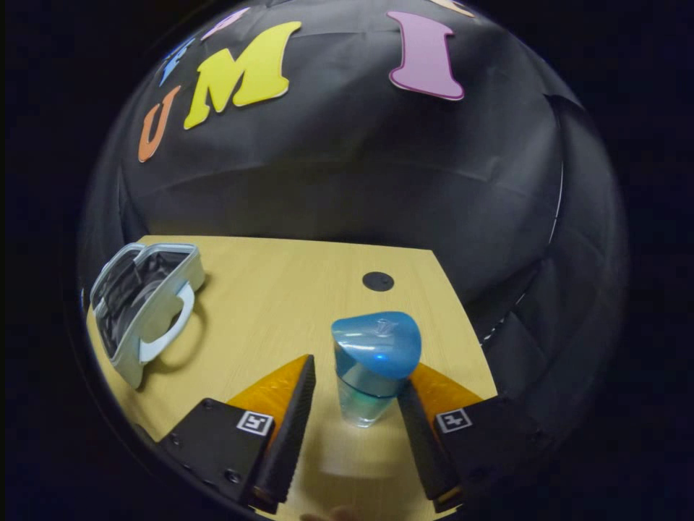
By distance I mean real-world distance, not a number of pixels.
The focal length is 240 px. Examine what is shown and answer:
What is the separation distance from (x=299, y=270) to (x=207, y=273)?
0.640ft

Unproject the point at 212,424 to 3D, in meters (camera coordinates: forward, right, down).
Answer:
(0.056, -0.051, 0.068)

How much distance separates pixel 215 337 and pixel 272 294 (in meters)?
0.126

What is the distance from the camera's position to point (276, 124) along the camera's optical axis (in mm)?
432

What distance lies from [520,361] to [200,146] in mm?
1220

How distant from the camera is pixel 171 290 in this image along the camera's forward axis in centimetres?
28.0

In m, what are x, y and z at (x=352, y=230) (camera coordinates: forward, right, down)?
(0.576, 0.014, -0.084)

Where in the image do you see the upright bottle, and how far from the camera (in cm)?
[370, 369], 9.2 cm

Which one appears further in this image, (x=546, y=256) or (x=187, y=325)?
(x=546, y=256)

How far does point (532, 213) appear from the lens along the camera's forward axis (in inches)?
20.03

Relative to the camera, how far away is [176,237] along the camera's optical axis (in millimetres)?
589

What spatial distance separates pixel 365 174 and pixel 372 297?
12.10 inches

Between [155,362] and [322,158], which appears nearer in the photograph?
[155,362]

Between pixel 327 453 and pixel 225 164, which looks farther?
pixel 225 164

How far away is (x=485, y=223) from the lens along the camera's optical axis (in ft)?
1.771

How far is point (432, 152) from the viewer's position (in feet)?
1.495

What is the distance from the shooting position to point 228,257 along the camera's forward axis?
1.573 feet

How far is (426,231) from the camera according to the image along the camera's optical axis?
0.565 m
